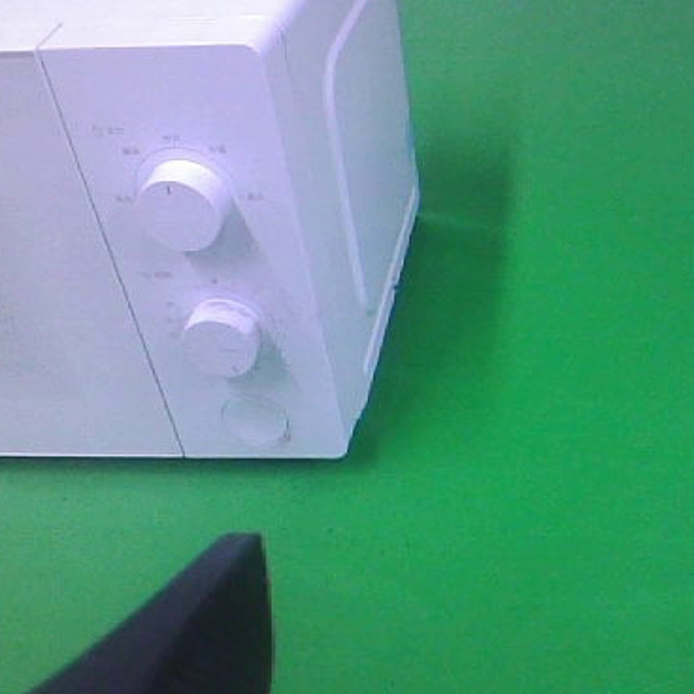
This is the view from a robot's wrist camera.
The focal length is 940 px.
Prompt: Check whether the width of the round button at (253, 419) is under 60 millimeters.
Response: Yes.

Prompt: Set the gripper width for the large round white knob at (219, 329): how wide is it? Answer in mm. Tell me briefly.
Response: 34 millimeters

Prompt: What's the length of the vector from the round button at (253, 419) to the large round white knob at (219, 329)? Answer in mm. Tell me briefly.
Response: I get 74 millimeters.

